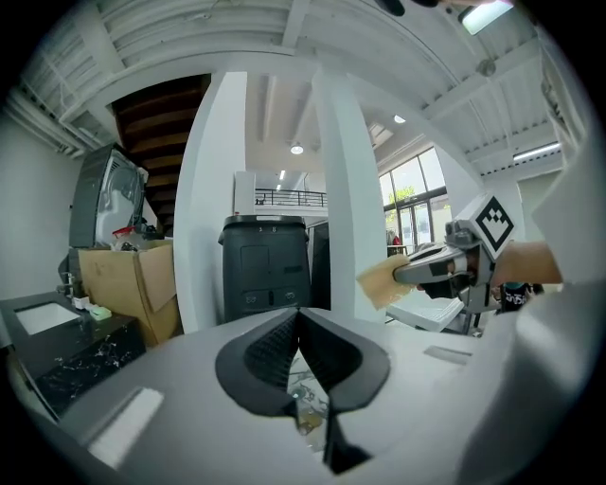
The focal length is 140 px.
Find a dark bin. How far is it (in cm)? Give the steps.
Location: (266, 266)
Edges: (224, 269), (308, 262)
Apparent span = sqrt((308 - 224)^2 + (269 - 262)^2) = 84 px
Real span: about 51.3 cm
Distance from the camera = focal length * real span / apparent span = 140 * 51.3 / 84 = 85.5 cm
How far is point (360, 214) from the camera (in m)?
0.622
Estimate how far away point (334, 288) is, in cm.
76.8
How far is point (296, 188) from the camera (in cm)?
636.2
